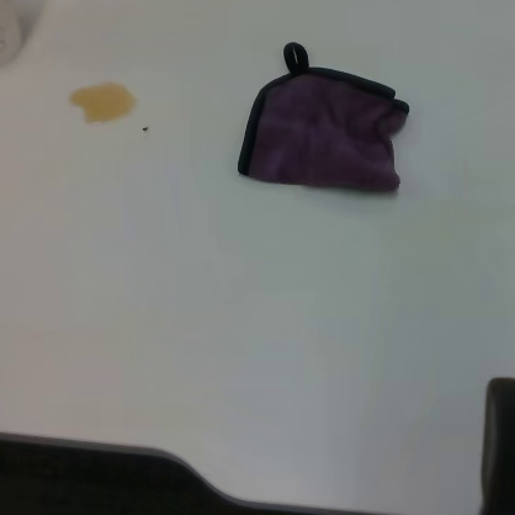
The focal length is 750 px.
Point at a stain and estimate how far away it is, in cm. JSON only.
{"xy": [102, 104], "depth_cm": 59.0}
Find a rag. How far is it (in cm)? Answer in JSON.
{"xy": [323, 145], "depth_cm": 56.6}
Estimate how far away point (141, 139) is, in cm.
57.4
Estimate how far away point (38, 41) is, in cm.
61.9
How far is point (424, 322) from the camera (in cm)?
51.0
